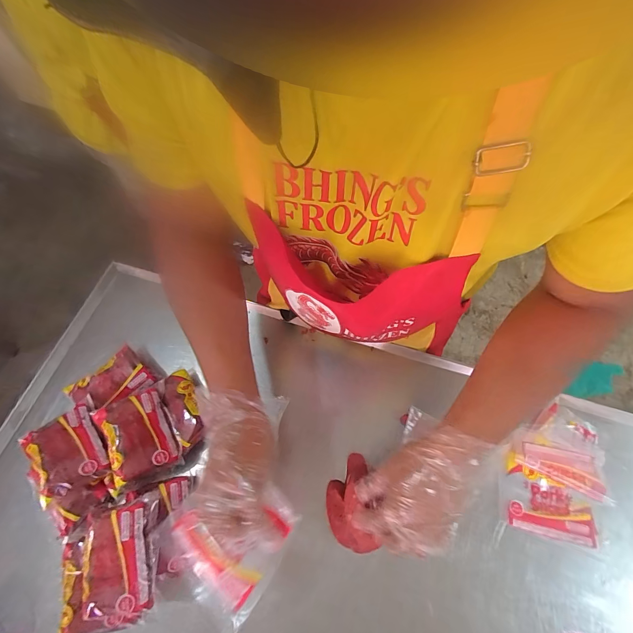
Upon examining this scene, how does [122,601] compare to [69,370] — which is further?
[69,370]

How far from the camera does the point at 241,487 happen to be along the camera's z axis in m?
0.38

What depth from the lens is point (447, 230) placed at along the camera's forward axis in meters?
0.26

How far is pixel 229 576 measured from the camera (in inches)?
15.28

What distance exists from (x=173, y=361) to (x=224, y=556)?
0.36 meters

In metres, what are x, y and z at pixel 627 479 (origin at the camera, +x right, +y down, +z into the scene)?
(0.517, 0.270, 0.533)

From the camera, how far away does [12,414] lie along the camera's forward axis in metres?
0.57

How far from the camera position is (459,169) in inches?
8.56

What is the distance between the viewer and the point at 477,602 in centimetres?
47.1

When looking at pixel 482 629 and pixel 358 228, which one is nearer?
pixel 358 228

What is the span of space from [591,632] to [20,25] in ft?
4.96

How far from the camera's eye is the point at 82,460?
48.4 cm

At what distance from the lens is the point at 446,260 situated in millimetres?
281

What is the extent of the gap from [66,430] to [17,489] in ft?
0.65

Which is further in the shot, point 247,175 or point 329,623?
point 329,623

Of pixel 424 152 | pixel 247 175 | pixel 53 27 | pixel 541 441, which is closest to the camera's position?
pixel 424 152

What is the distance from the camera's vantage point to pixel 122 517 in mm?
445

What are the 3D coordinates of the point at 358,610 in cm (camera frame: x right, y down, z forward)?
(6.3, 43.9, 48.0)

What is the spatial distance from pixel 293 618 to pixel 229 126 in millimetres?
642

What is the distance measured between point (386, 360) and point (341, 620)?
1.439 feet

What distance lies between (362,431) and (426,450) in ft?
0.83

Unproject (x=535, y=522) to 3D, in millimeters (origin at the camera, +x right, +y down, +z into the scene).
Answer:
(346, 325, 506)

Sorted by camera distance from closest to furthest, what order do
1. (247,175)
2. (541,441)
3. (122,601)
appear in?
(247,175) → (122,601) → (541,441)
